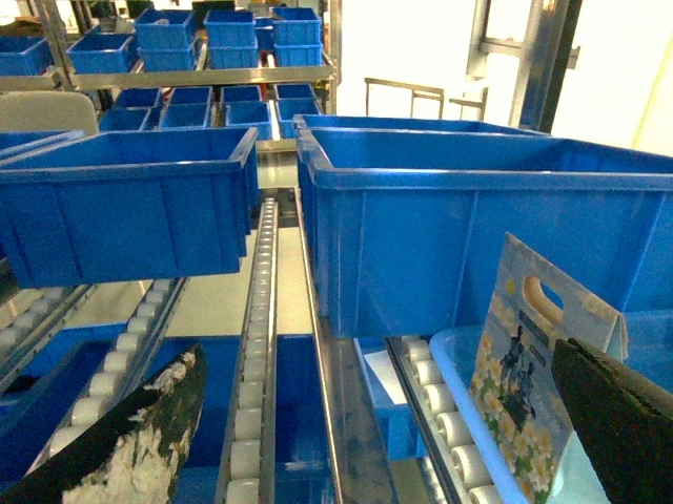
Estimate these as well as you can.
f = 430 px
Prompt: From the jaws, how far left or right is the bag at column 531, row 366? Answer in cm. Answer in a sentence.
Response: Measured sideways from the fingers, the position of the bag at column 531, row 366 is 11.2 cm right.

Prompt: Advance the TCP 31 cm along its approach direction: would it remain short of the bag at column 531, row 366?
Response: no

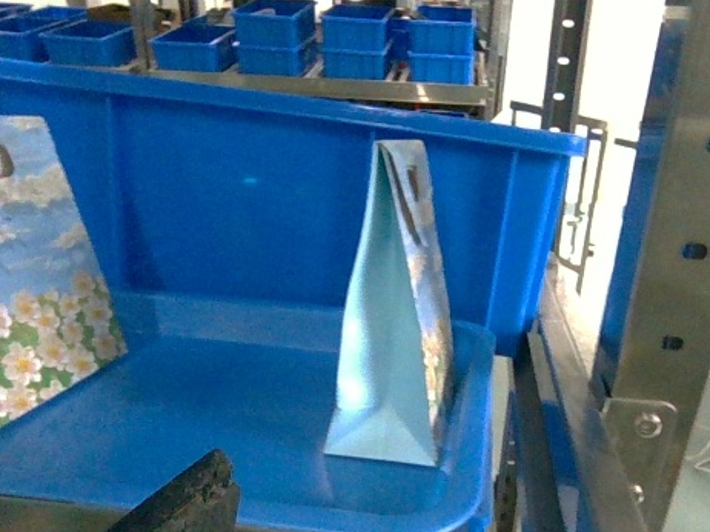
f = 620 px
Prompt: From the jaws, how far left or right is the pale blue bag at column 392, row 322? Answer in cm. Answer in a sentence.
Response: Measured sideways from the fingers, the position of the pale blue bag at column 392, row 322 is 3.3 cm left.

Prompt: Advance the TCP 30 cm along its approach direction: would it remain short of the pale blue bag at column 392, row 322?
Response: no

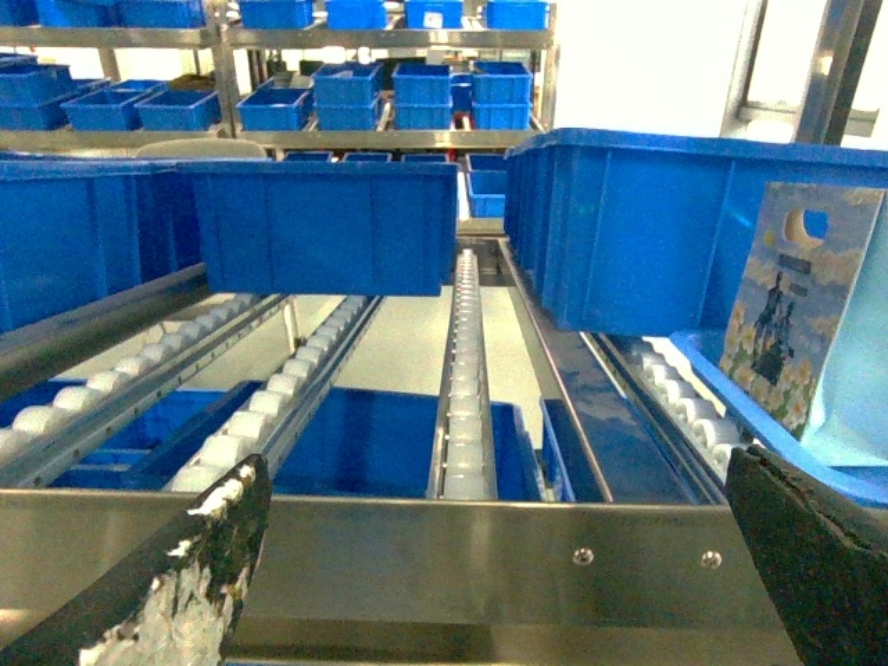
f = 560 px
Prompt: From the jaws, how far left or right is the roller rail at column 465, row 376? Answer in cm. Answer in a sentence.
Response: Measured sideways from the fingers, the position of the roller rail at column 465, row 376 is 0.3 cm left.

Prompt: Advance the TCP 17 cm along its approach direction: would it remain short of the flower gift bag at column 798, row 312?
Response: yes

